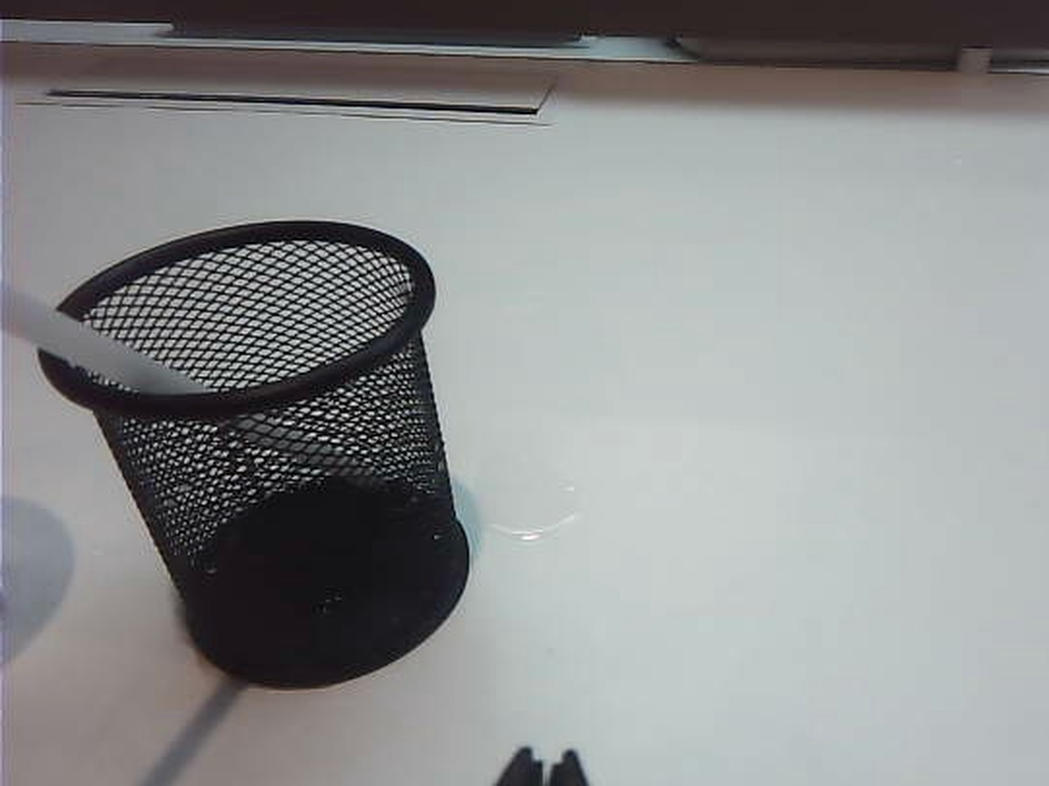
Q: Panning which way, left or right, would carry the straw at pixel (76, 352) out of view before it ever reaches the centre?
A: right
Q: Taking max over x of the image's centre point and the holder at pixel (272, 466), which would be picked, the object or the centre?
A: the centre
